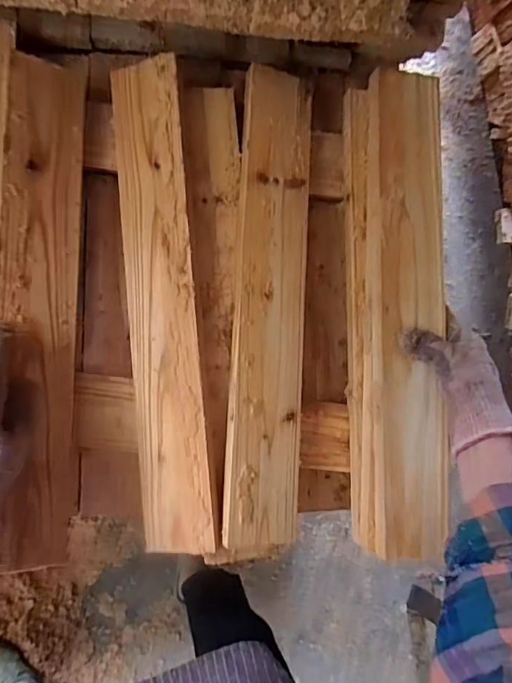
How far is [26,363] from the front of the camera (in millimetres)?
439

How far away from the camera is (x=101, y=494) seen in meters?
0.492

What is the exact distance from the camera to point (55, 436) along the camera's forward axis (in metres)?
0.447

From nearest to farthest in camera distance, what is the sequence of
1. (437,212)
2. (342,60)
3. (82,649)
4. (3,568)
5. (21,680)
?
(3,568)
(437,212)
(342,60)
(21,680)
(82,649)

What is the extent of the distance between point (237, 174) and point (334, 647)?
1099 mm

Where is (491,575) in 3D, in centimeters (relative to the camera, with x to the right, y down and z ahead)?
(17.5, 17.4, 35.6)

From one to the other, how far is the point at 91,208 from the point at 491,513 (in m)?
0.478

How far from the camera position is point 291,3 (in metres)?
0.417

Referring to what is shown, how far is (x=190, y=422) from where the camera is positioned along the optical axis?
1.476ft

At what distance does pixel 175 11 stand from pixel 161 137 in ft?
0.343

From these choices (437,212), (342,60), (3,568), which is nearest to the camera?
(3,568)

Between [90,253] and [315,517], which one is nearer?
[90,253]

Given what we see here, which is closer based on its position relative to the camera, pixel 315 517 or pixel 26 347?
pixel 26 347

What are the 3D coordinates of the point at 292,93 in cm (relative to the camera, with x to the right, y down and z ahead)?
(3.8, -26.4, 51.4)

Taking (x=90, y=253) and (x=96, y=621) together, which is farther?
(x=96, y=621)

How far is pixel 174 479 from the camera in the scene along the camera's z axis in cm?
45.3

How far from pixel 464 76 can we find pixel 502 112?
0.373 m

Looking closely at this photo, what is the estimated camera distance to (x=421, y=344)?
45.7 cm

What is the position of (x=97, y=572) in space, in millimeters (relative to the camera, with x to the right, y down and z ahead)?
(-353, 515, 1049)

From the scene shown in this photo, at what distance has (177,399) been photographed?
0.455 meters

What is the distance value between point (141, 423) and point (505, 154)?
3.257 feet

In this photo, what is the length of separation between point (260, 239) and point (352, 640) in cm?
105.1

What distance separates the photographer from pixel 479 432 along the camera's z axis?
428mm
